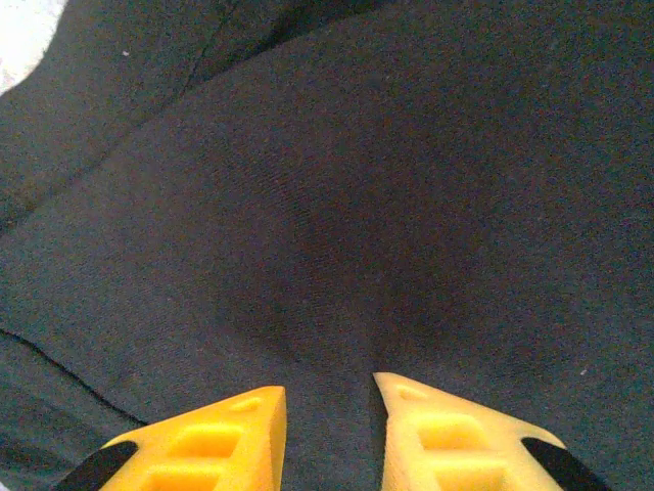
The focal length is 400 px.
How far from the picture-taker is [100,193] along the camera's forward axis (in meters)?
0.11

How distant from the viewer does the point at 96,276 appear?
118mm

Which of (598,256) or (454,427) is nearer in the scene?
(454,427)

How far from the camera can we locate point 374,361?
11.2 centimetres

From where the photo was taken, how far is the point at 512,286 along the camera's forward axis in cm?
9.9

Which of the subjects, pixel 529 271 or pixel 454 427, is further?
pixel 529 271

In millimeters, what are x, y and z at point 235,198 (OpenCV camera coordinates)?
(-22, -12, 102)

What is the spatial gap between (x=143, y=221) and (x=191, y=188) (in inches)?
0.70

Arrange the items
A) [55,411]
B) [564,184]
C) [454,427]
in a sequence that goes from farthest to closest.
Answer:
[55,411], [564,184], [454,427]

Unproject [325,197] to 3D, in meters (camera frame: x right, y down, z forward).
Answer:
(0.001, -0.012, 0.099)

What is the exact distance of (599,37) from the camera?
0.258ft

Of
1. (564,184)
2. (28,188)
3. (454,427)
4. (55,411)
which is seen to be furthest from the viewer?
(55,411)

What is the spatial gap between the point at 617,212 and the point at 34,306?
16.3cm

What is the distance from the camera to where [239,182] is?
0.10m

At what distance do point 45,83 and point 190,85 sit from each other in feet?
0.13

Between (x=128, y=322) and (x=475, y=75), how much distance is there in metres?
0.12

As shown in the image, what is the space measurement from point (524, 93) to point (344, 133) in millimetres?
39

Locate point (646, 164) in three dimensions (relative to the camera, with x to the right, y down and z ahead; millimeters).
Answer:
(69, -18, 85)

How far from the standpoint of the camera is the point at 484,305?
102mm

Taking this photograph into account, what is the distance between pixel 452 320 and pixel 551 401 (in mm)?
36

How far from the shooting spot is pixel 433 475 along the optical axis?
0.182 ft

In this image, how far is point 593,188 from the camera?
8.8 cm

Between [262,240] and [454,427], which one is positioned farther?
[262,240]
